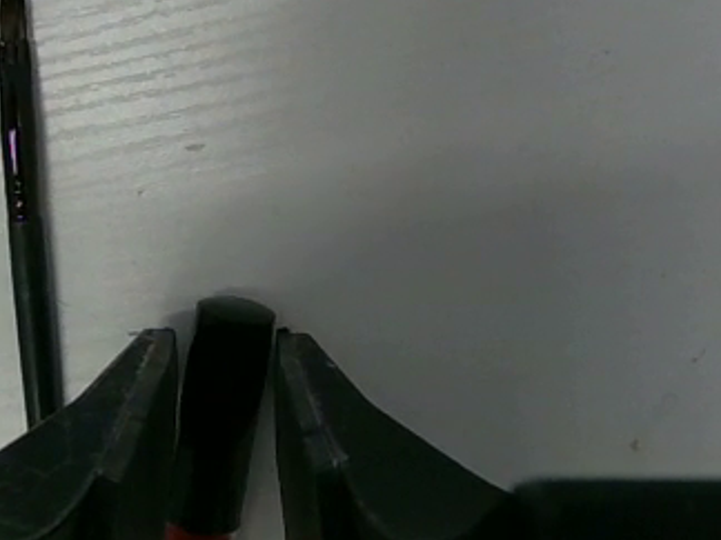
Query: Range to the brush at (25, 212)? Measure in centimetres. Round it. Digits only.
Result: 14
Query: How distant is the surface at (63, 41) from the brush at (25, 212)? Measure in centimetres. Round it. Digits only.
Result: 3
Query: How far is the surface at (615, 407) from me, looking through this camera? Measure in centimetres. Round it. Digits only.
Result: 16
